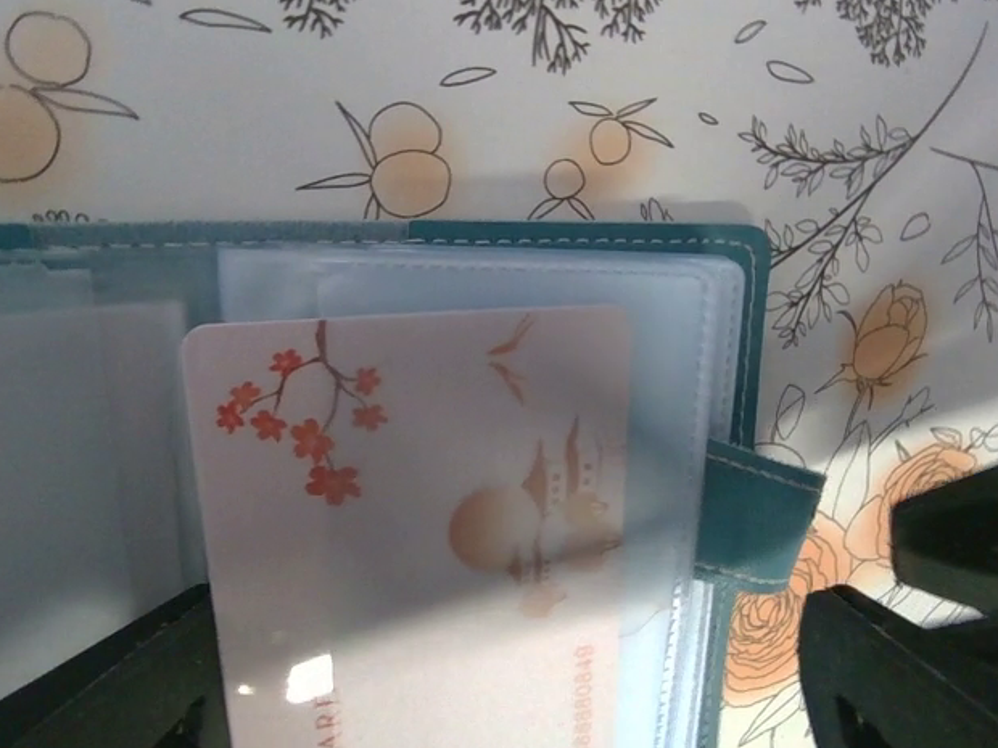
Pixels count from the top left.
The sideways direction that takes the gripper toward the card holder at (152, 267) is left.
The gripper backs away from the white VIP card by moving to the right.
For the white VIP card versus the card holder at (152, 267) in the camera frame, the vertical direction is down.
